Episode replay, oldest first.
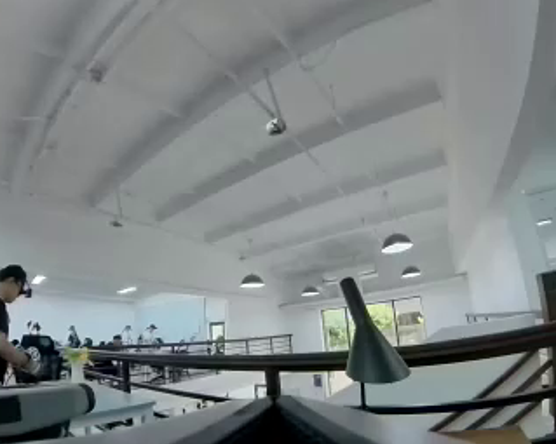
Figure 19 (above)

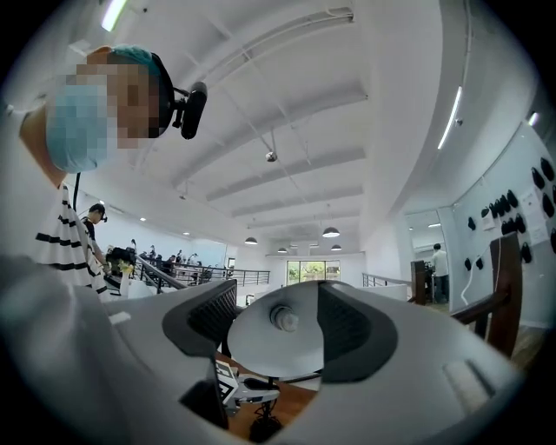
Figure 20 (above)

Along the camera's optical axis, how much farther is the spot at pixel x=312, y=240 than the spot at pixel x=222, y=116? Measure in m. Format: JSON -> {"estimate_m": 4.53}
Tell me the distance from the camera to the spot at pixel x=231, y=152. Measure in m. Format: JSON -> {"estimate_m": 3.06}
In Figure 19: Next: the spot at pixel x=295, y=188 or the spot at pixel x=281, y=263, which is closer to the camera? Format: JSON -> {"estimate": "spot at pixel x=295, y=188"}
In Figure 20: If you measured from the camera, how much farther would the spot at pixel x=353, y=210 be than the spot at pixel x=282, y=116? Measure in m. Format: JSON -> {"estimate_m": 2.76}
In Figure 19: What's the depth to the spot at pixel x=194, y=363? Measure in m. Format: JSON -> {"estimate_m": 1.41}
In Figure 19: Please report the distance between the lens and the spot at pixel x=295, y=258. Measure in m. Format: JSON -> {"estimate_m": 7.14}
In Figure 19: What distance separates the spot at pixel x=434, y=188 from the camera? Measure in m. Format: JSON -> {"estimate_m": 5.09}
